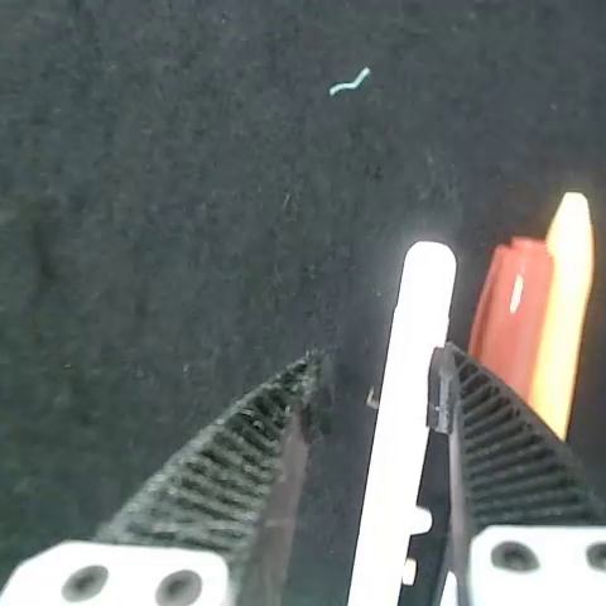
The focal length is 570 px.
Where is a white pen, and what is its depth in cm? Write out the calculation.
Pixel: (407, 366)
Edge pixels: (377, 421), (428, 429)
Span in pixels = sqrt((428 - 377)**2 + (429 - 421)**2) = 52 px
Actual span ~ 1.2 cm
Depth = focal length * actual span / span in pixels = 570 * 1.2 / 52 = 13.2 cm
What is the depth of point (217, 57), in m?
0.122
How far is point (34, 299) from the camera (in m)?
0.131
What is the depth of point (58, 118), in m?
0.123
